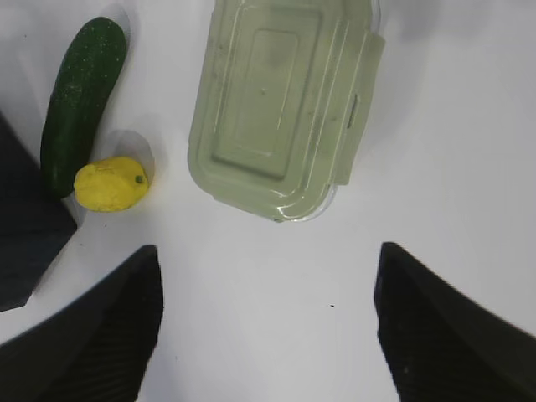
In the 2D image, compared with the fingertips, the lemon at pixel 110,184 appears higher.
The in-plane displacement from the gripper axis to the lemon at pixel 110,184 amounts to 12 centimeters left and 6 centimeters down.
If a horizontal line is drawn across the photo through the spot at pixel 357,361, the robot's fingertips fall above it.
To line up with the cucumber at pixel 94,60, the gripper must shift left.
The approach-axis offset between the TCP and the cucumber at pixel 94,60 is 26 centimeters.
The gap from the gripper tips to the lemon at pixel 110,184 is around 24 centimeters.
